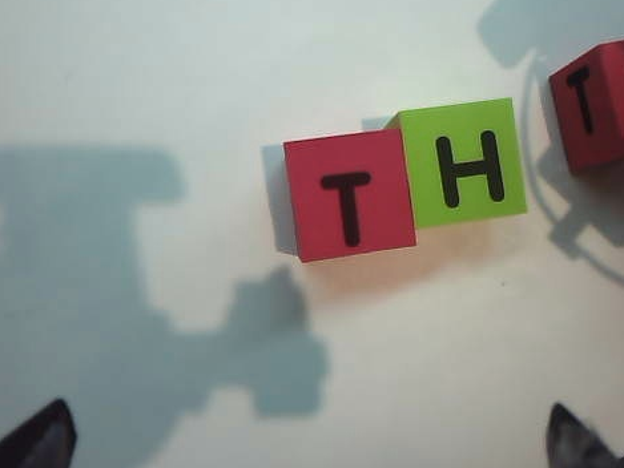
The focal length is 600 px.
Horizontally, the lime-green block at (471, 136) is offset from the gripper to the right.
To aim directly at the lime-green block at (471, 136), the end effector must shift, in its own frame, down.
